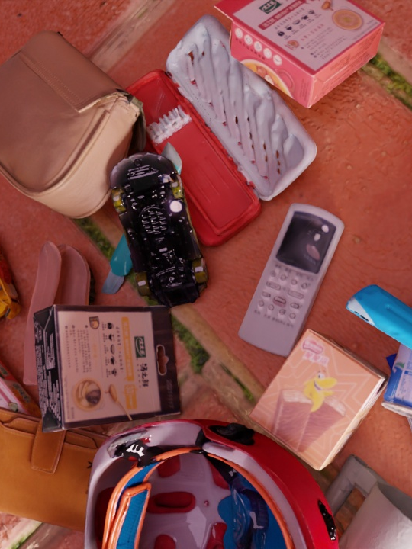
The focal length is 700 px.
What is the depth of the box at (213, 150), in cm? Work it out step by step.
Opposite edges: (170, 51), (283, 190)
True size parallel to the image plane ~ 18.3 cm
Size in pixels = sqrt((283 - 170)**2 + (190 - 51)**2) = 179 px
Depth = focal length * true size / size in pixels = 700 * 18.3 / 179 = 71.6 cm
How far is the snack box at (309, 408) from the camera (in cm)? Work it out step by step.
Opposite edges: (350, 352), (286, 446)
True size parallel to the image plane ~ 10.2 cm
Size in pixels = sqrt((350 - 286)**2 + (446 - 352)**2) = 114 px
Depth = focal length * true size / size in pixels = 700 * 10.2 / 114 = 62.6 cm
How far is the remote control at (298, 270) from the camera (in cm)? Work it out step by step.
Opposite edges: (321, 208), (262, 349)
True size parallel to the image plane ~ 15.1 cm
Size in pixels = sqrt((321 - 262)**2 + (349 - 208)**2) = 153 px
Depth = focal length * true size / size in pixels = 700 * 15.1 / 153 = 69.1 cm
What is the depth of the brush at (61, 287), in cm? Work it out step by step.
Opposite edges: (64, 244), (35, 385)
True size parallel to the image plane ~ 14.6 cm
Size in pixels = sqrt((64 - 35)**2 + (385 - 244)**2) = 144 px
Depth = focal length * true size / size in pixels = 700 * 14.6 / 144 = 71.0 cm
